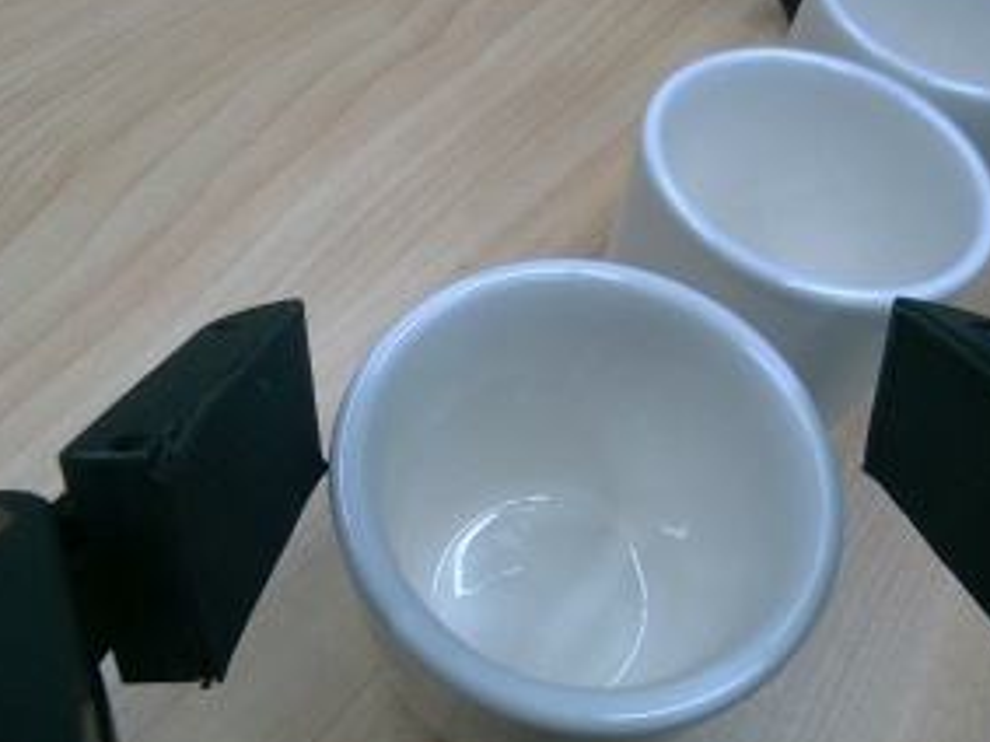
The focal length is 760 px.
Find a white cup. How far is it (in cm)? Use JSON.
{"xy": [589, 477], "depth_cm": 13.9}
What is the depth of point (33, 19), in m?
0.231
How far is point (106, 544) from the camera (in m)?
0.071
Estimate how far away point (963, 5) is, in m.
0.180
